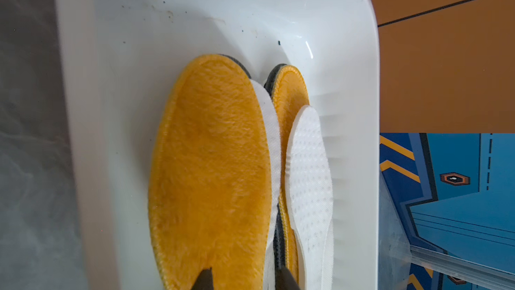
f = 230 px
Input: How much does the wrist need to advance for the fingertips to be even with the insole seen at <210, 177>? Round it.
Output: 0.05 metres
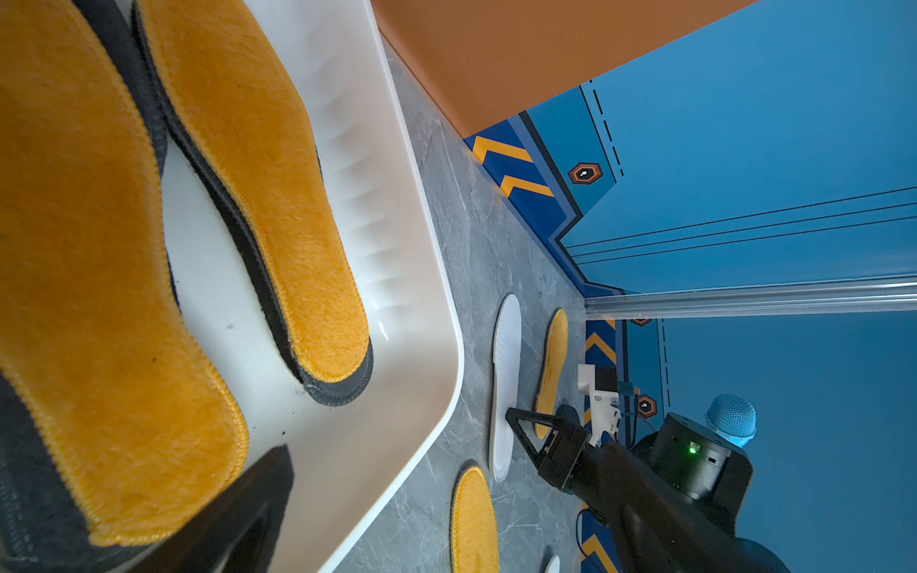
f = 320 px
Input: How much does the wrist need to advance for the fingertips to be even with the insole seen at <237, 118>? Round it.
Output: 0.13 metres
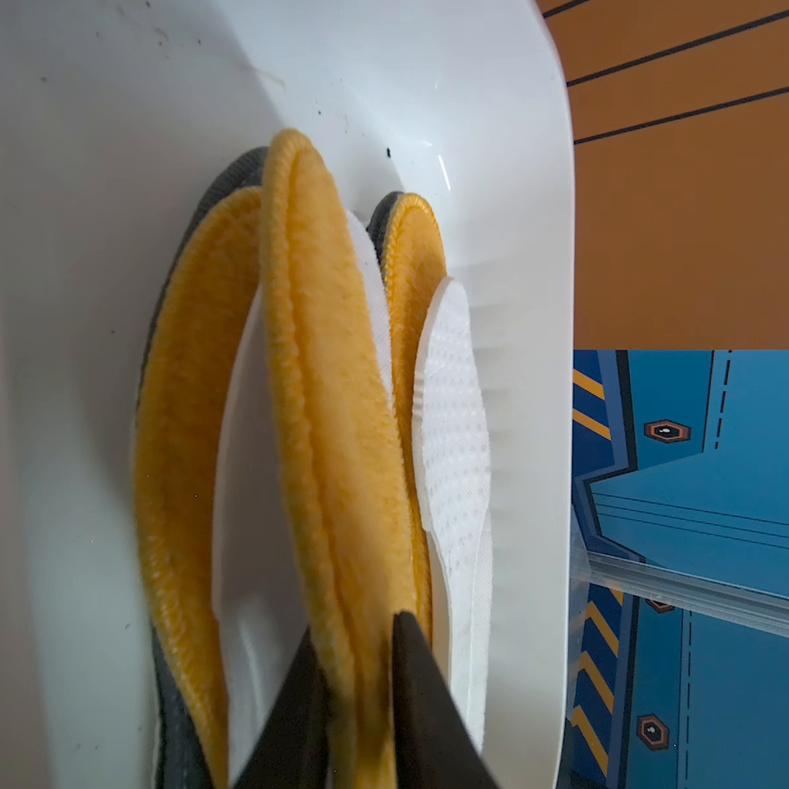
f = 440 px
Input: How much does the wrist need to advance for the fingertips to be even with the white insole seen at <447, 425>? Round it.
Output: 0.09 metres
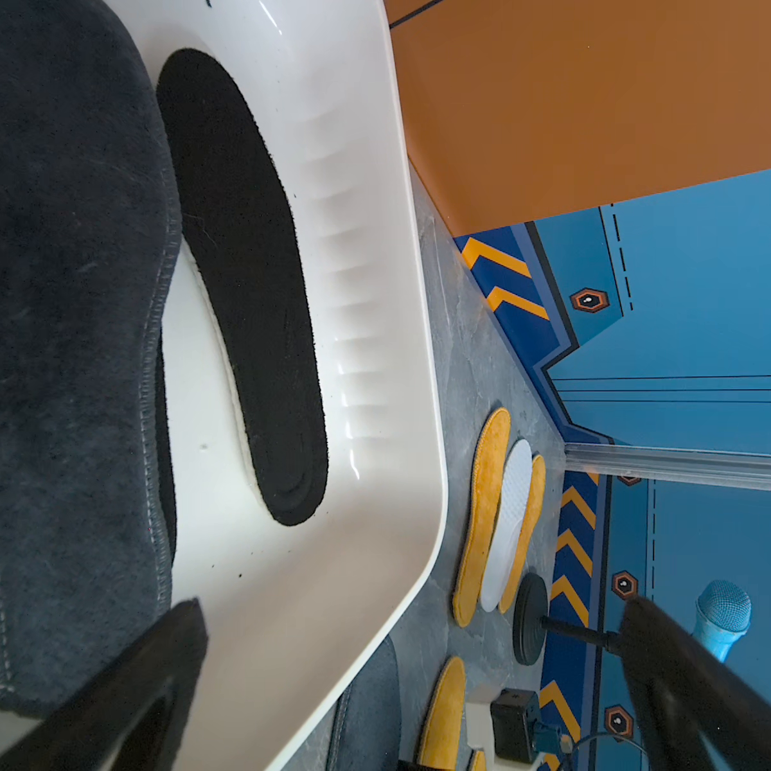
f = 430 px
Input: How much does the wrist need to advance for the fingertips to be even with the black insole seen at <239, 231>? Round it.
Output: 0.18 metres
